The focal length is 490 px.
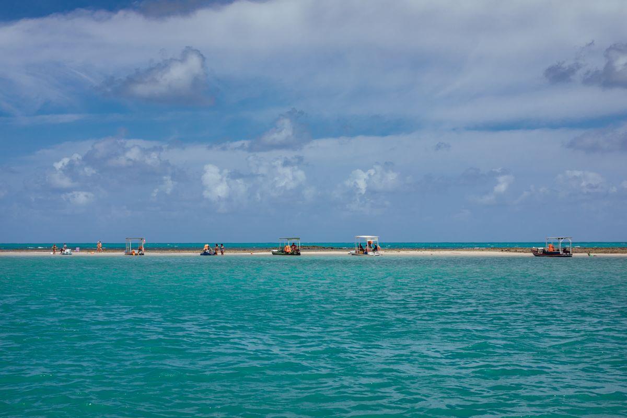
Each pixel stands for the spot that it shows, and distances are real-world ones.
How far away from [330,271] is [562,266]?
95.6 ft

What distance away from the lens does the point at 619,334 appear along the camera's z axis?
1862 cm

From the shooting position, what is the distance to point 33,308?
25.3 m

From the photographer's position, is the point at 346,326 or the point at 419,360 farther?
the point at 346,326

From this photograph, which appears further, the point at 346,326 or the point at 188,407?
the point at 346,326

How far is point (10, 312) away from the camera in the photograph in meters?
23.9

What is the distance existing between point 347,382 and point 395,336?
19.6 ft

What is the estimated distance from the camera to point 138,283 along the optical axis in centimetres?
3909

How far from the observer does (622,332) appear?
62.7ft

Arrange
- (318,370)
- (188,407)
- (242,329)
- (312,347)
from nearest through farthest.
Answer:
1. (188,407)
2. (318,370)
3. (312,347)
4. (242,329)

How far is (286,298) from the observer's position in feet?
97.7

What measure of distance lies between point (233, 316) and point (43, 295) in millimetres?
14968

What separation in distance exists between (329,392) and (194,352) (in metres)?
5.80

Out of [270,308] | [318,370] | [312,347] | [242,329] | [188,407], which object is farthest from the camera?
[270,308]

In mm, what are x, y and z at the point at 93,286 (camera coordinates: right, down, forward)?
(-16545, 5843, 36656)

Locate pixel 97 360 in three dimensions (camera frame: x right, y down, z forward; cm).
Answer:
(-664, 467, 1499)

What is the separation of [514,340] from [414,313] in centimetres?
670

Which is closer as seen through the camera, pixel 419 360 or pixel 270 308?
pixel 419 360

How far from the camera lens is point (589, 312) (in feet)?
77.7

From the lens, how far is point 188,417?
10539 mm

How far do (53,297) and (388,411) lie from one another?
25.7 metres

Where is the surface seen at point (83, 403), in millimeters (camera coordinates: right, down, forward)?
(-5382, 4539, 11383)

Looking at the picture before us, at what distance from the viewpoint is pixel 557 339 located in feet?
58.2
